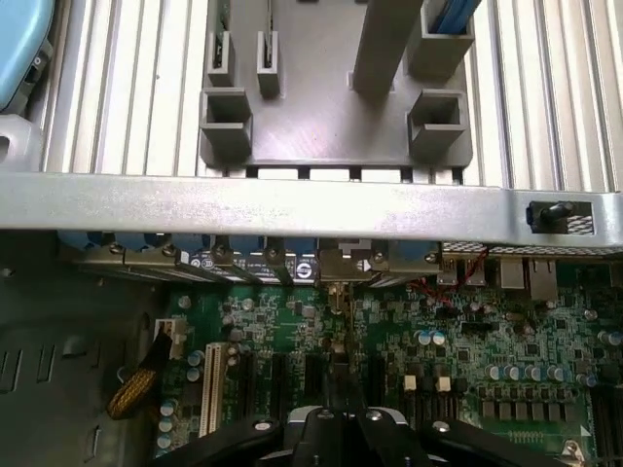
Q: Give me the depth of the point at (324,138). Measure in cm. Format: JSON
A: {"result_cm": 29.4}
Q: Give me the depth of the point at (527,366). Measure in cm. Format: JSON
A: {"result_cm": 24.7}
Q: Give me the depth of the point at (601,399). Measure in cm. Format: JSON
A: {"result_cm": 24.2}
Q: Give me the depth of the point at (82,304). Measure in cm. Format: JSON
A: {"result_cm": 16.7}
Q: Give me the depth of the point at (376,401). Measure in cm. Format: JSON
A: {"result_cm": 23.8}
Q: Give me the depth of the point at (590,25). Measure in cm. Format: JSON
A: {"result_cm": 33.1}
